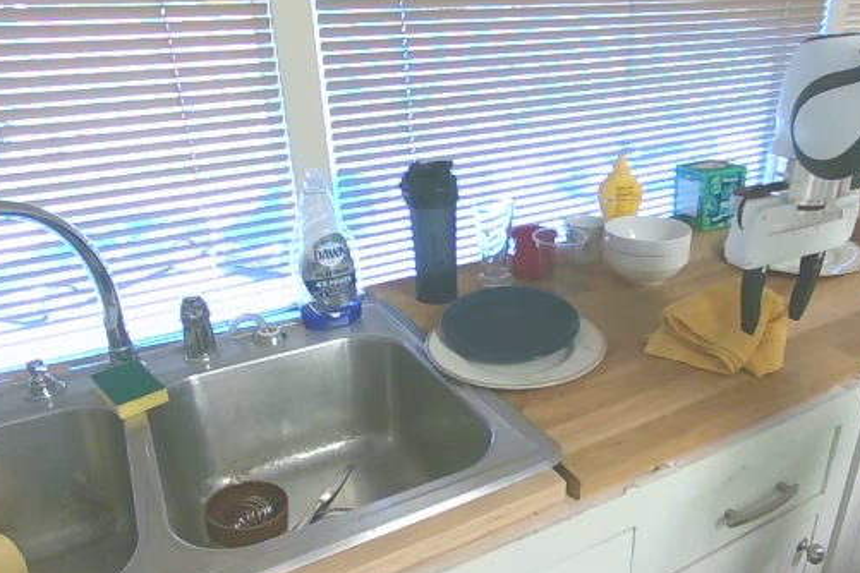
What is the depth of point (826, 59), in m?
0.728
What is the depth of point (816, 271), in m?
0.883
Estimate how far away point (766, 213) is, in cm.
78.1
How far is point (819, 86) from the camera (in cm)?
65.7
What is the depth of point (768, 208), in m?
0.781
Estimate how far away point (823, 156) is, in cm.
66.0
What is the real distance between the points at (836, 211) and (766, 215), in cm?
13.6
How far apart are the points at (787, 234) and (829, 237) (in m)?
0.086
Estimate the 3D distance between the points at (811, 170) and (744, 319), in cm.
23.8
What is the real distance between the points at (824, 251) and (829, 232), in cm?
3.1
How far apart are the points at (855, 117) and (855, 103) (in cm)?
1.2
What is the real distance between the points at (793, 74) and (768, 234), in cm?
17.7
